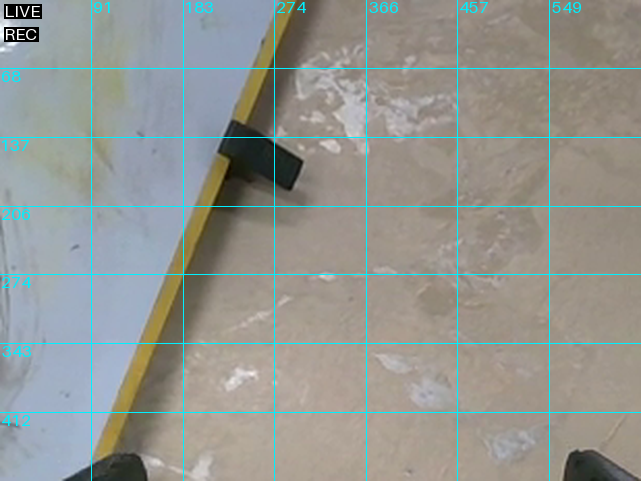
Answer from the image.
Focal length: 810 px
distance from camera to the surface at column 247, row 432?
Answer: around 30.6 centimetres
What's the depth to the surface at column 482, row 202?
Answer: around 32.1 centimetres
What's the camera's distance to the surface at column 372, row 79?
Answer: around 33.5 centimetres
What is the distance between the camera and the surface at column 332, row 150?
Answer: around 33.0 centimetres
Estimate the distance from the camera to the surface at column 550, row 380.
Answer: around 30.4 centimetres
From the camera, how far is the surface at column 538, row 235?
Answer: around 31.7 centimetres
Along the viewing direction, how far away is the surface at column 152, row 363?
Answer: around 31.4 centimetres
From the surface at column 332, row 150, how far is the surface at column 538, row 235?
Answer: around 8.9 centimetres
